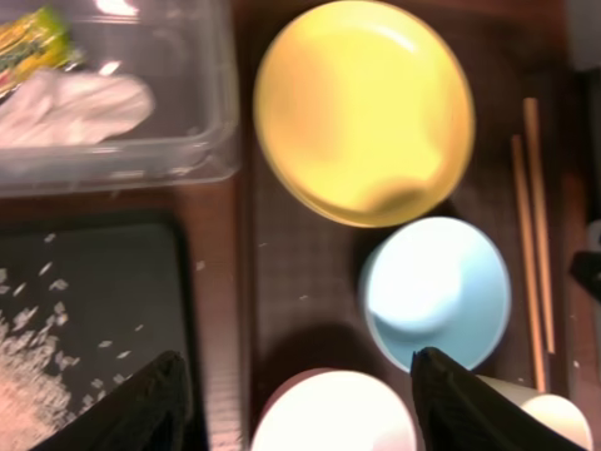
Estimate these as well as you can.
Question: I need to center on the yellow plate at (363, 108). Shift left or right?
Answer: right

Question: Report the distance the yellow plate at (363, 108) lies ahead of the fingertips along the gripper's heading. (in cm)
Answer: 28.3

Question: Estimate the vertical offset, in the gripper's own frame, from the end-effector axis to the yellow plate at (363, 108). (in cm) Count down as positive.
Answer: -1.0

